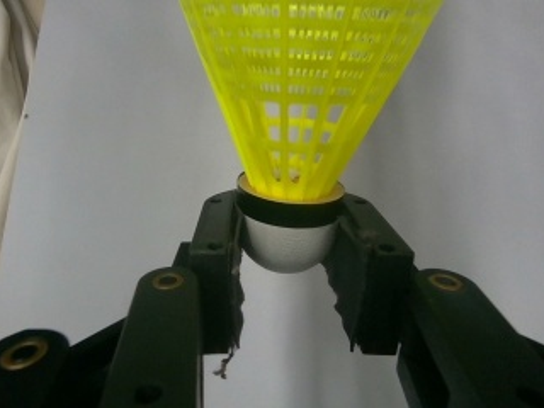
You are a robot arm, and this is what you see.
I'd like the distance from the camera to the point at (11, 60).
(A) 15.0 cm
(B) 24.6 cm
(B)

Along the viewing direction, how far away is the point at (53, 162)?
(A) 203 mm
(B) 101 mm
(A)

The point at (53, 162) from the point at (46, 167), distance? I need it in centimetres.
0.5 cm

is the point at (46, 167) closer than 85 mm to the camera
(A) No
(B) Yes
(A)

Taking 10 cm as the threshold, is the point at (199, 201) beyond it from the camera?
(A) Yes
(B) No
(A)

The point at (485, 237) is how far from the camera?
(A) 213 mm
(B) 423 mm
(A)

